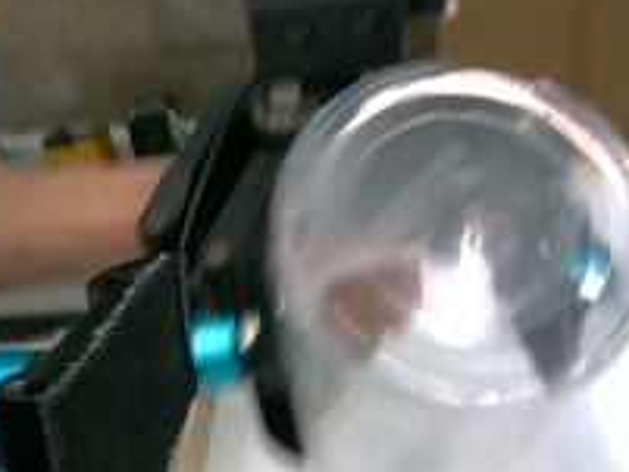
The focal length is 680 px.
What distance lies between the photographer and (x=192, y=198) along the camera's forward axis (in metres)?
0.172

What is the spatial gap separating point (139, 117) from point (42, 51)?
0.437m

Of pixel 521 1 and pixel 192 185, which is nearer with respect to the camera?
pixel 192 185

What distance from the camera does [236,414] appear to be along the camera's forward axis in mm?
352

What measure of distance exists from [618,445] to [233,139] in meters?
0.229

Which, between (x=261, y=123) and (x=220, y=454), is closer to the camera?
(x=261, y=123)

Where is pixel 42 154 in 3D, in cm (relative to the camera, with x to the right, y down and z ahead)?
(-92.7, -27.7, 242.5)

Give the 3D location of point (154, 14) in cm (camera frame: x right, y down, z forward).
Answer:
(-52.5, -74.0, 234.2)

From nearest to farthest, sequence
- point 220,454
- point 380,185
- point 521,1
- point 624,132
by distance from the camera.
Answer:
point 380,185
point 220,454
point 521,1
point 624,132

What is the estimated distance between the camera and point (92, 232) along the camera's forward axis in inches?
12.95

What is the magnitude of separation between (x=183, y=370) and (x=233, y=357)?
0.119 ft

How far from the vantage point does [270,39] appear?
0.192m

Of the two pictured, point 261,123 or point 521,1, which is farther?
point 521,1

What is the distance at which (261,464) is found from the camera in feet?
1.044

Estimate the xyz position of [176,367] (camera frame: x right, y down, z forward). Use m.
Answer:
(-0.018, 0.018, 0.093)

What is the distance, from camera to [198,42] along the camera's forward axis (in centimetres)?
238.7

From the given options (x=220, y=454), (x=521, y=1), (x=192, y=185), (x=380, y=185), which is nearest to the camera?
(x=380, y=185)

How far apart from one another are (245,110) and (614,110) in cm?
185.4

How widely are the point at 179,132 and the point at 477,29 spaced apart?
1.108 m

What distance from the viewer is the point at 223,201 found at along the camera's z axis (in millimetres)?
180

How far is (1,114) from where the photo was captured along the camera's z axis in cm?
253.6

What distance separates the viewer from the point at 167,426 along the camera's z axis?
0.294ft
